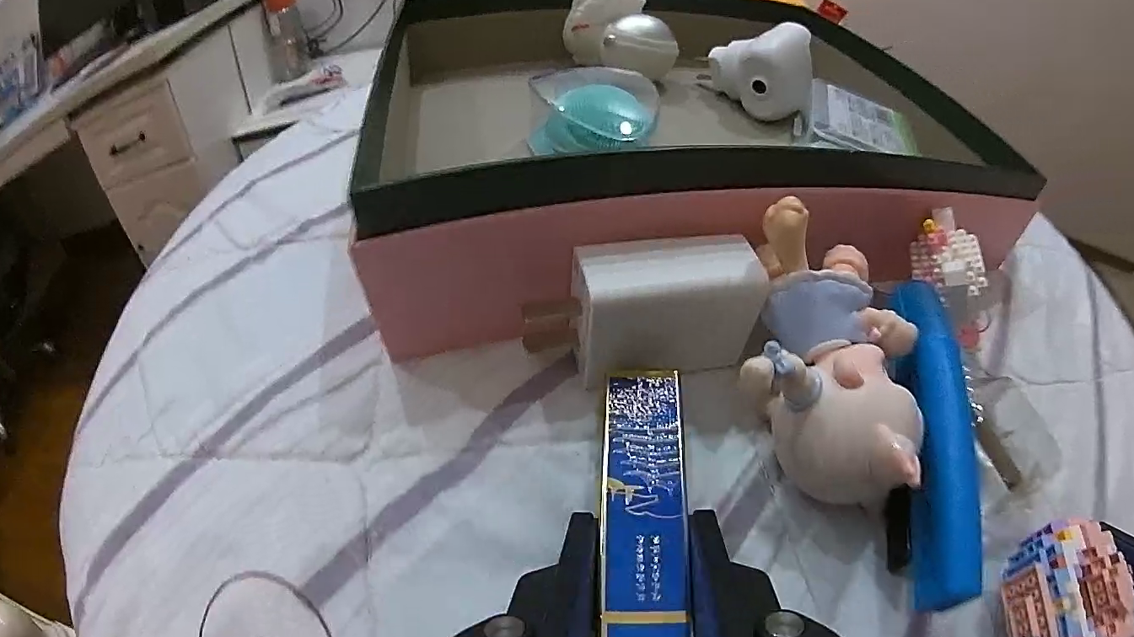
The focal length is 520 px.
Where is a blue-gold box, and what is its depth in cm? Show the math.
Position in the image: (642, 569)
Opposite edges: (600, 529), (687, 529)
Size in pixels = 687 - 600 = 87 px
True size: about 1.9 cm
Distance = focal length * true size / size in pixels = 520 * 1.9 / 87 = 11.4 cm
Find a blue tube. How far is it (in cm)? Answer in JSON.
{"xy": [946, 508], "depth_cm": 10.5}
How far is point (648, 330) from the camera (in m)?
0.13
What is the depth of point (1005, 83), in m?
1.14
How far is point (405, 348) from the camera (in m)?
0.14
